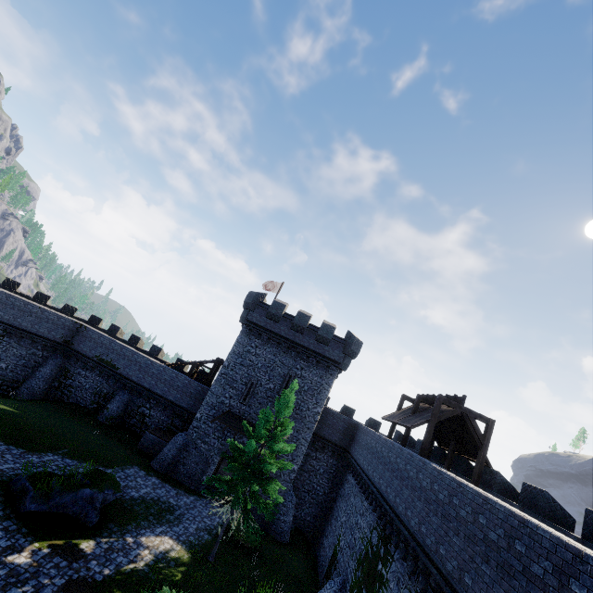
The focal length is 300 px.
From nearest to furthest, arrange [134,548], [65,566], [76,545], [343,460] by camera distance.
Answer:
1. [65,566]
2. [76,545]
3. [134,548]
4. [343,460]

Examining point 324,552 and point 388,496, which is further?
point 324,552

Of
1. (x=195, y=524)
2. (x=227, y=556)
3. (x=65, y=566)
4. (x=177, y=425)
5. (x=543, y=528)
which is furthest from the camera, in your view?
(x=177, y=425)

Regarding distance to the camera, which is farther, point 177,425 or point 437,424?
point 177,425

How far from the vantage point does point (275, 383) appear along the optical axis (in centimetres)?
2673

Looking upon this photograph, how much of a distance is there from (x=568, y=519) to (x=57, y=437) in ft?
96.2

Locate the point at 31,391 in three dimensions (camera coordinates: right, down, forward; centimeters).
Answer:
(-2567, 918, 2867)

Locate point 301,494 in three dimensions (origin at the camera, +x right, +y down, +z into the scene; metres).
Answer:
(0.46, 17.76, 26.62)

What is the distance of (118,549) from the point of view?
1427 cm

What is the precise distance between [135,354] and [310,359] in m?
18.3

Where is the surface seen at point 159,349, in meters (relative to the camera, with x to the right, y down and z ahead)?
(-16.20, 6.32, 35.16)

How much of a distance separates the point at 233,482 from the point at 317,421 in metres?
10.5

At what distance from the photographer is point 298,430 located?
83.8ft

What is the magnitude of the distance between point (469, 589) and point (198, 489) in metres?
22.1

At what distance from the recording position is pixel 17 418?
21.2 meters

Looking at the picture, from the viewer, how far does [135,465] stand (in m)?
22.9

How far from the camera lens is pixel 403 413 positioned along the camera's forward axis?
65.7 ft

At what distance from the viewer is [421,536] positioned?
35.3 feet

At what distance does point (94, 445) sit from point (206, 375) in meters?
12.6

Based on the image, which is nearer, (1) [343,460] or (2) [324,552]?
(2) [324,552]

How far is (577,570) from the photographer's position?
5.57 metres

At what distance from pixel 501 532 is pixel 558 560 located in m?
1.71

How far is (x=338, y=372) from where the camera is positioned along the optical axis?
90.8ft
